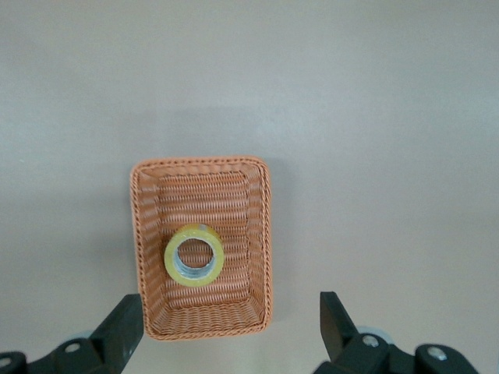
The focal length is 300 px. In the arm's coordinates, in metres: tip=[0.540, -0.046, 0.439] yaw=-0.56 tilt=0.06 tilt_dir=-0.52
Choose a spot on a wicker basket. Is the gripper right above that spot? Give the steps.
Wicker basket: pixel (222, 192)
Where the gripper would land: (230, 193)
Gap right in the image ≈ -0.016 m
Gap up in the image ≈ 0.003 m
Image right, in the arm's axes = (cos(yaw), sin(yaw)) = (cos(-0.56), sin(-0.56)) = (0.847, -0.531)
Image up, in the arm's axes = (-sin(yaw), cos(yaw)) = (0.531, 0.847)
Move = gap right × image right + gap up × image up = -0.016 × (0.847, -0.531) + 0.003 × (0.531, 0.847) = (-0.012, 0.011) m
Goal = tip + move = (0.540, -0.046) + (-0.012, 0.011) = (0.528, -0.035) m
Length of the move = √((-0.012)² + 0.011²) = 0.016 m
Lined up (within 0.02 m)? 0.016 < 0.02, so yes
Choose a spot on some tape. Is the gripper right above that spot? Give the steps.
Tape: pixel (191, 276)
Where the gripper would land: (230, 193)
Gap right in the image ≈ -0.078 m
Gap up in the image ≈ -0.154 m
Image right, in the arm's axes = (cos(yaw), sin(yaw)) = (cos(-0.56), sin(-0.56)) = (0.847, -0.531)
Image up, in the arm's axes = (-sin(yaw), cos(yaw)) = (0.531, 0.847)
Move = gap right × image right + gap up × image up = -0.078 × (0.847, -0.531) + (-0.154) × (0.531, 0.847) = (-0.148, -0.089) m
Goal = tip + move = (0.540, -0.046) + (-0.148, -0.089) = (0.392, -0.135) m
Length of the move = √((-0.148)² + (-0.089)²) = 0.173 m
Lined up (within 0.02 m)? 0.173 ≥ 0.02, so no
